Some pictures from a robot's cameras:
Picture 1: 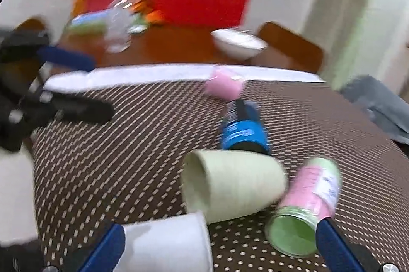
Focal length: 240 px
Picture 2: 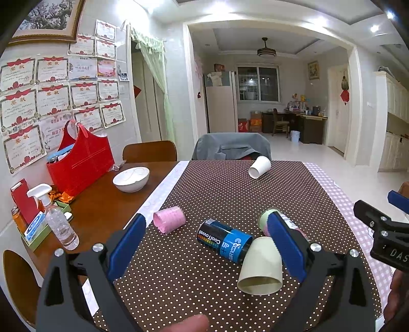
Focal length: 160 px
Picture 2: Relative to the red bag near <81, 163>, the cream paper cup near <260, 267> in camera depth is closer.
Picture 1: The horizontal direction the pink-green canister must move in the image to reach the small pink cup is left.
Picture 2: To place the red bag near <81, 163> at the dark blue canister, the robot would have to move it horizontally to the right in the image.
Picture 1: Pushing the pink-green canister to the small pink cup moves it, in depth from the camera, farther
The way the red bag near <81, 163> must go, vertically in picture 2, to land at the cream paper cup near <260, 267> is down.
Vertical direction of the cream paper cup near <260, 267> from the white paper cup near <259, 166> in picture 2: down
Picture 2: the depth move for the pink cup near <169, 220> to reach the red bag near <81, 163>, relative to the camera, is farther
